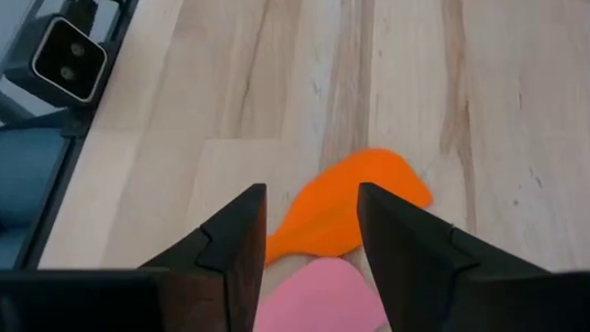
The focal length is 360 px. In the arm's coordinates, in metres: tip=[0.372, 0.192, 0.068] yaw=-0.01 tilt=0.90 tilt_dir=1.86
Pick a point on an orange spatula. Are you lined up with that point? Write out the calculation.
Orange spatula: pixel (317, 232)
Going straight down, the gripper lands at: (349, 239)
Offset right in the image ≈ -0.014 m
Offset up in the image ≈ 0.004 m
Image right, in the arm's axes = (cos(yaw), sin(yaw)) = (cos(-0.01), sin(-0.01)) = (1.000, -0.010)
Image up, in the arm's axes = (-sin(yaw), cos(yaw)) = (0.010, 1.000)
Move = offset right · image right + offset up · image up = -0.014 · (1.000, -0.010) + 0.004 · (0.010, 1.000) = (-0.014, 0.004) m
Target = tip + move = (0.372, 0.192) + (-0.014, 0.004) = (0.358, 0.196) m
Length of the move = √((-0.014)² + 0.004²) = 0.015 m
Lined up (within 0.02 m)? 0.015 < 0.02, so yes
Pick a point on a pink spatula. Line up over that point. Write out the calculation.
Pink spatula: pixel (325, 299)
Going straight down, the gripper lands at: (349, 239)
Offset right in the image ≈ -0.012 m
Offset up in the image ≈ -0.025 m
Image right, in the arm's axes = (cos(yaw), sin(yaw)) = (cos(-0.01), sin(-0.01)) = (1.000, -0.010)
Image up, in the arm's axes = (-sin(yaw), cos(yaw)) = (0.010, 1.000)
Move = offset right · image right + offset up · image up = -0.012 · (1.000, -0.010) + (-0.025) · (0.010, 1.000) = (-0.012, -0.025) m
Target = tip + move = (0.372, 0.192) + (-0.012, -0.025) = (0.360, 0.167) m
Length of the move = √((-0.012)² + (-0.025)²) = 0.028 m
Already lined up (within 0.02 m)? 0.028 ≥ 0.02, so no
